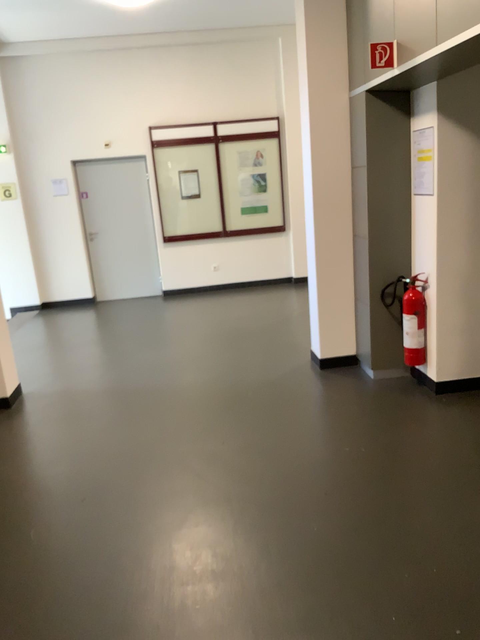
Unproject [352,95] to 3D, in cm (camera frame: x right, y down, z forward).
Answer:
(77, -149, 366)

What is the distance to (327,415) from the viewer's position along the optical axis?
11.8 feet

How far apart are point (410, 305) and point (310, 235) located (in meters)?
0.94

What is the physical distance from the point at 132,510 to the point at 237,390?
1.59m

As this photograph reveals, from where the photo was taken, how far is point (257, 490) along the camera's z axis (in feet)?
9.11

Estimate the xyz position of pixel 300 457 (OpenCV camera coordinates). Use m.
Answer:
(0.35, 0.82, 3.06)

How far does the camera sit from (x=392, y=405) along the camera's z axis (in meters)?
3.66

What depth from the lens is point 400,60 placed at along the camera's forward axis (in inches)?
116

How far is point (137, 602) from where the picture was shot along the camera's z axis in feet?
6.89

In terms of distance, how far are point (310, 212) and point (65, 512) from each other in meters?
2.71

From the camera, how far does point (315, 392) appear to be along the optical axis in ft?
13.1

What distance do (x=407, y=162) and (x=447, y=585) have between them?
273cm

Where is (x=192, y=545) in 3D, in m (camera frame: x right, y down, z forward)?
(-0.21, 1.04, 2.40)

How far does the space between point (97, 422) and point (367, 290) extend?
224 centimetres

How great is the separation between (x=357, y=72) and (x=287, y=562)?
121 inches

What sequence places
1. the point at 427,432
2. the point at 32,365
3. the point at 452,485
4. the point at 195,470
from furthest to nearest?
the point at 32,365, the point at 427,432, the point at 195,470, the point at 452,485

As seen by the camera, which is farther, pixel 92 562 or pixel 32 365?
pixel 32 365

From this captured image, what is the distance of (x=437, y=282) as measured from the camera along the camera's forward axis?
3578 mm

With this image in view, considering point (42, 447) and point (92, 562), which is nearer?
point (92, 562)

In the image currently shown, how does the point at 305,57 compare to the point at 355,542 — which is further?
the point at 305,57

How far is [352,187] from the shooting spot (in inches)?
160

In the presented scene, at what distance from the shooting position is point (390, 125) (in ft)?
12.2

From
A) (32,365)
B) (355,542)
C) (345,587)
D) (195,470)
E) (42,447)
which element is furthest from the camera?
(32,365)
